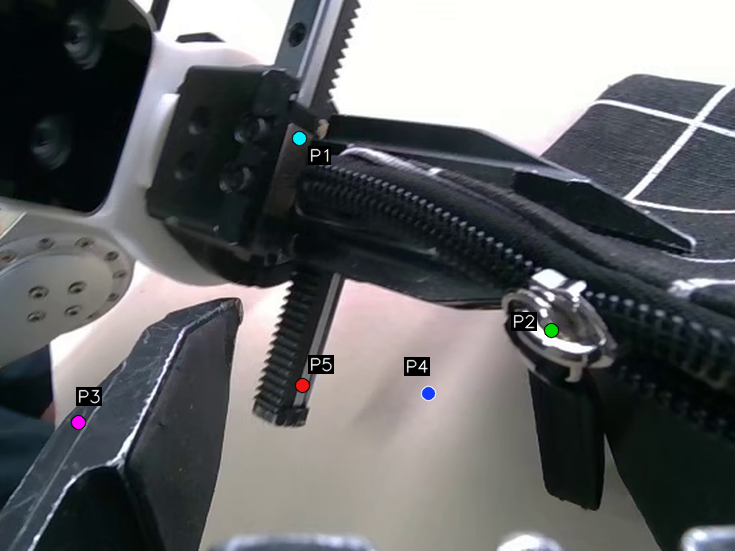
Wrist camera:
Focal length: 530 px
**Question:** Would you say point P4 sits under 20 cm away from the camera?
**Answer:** yes

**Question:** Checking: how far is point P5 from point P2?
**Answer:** approx. 7.0 cm

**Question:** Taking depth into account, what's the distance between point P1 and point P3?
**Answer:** approx. 6.4 cm

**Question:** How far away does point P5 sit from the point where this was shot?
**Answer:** approx. 12.4 cm

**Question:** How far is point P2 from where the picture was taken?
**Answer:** approx. 6.9 cm

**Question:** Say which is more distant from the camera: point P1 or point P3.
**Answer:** point P1

